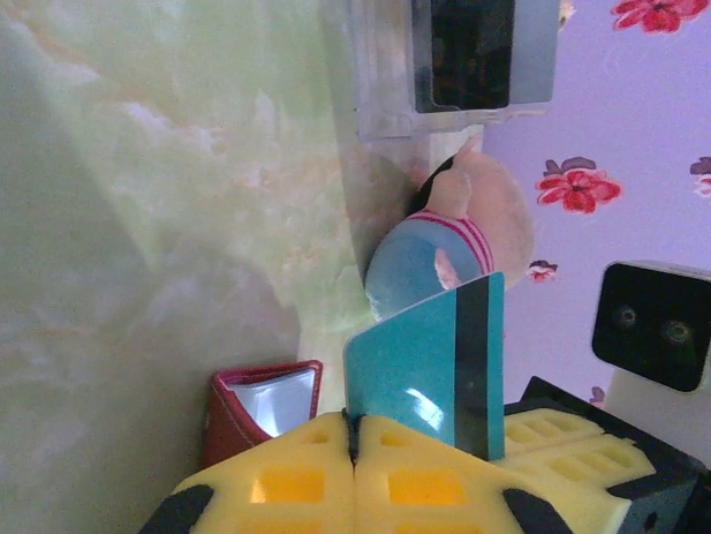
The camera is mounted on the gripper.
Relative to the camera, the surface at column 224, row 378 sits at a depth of 162 mm.
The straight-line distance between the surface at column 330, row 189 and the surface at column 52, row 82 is 144 mm.
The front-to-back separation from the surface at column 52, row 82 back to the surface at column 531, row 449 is 32 mm.
